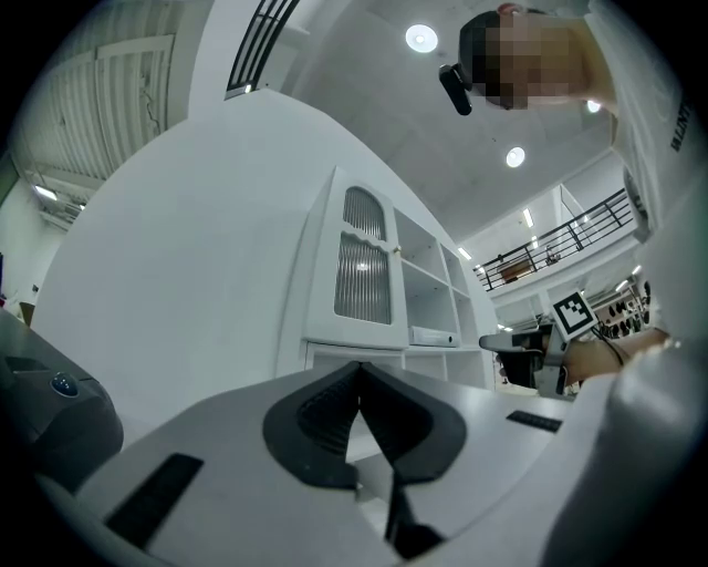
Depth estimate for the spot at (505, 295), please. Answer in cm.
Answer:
Somewhere near 328.7 centimeters.
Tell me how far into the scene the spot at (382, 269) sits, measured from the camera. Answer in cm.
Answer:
Close to 51.0 centimeters.
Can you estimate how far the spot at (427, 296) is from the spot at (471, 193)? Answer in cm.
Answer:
Straight line: 554.5 centimeters.
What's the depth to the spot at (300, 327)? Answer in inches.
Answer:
The spot at (300, 327) sits about 13.2 inches away.
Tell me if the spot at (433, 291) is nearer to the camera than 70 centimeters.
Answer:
no
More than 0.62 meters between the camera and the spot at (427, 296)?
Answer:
yes
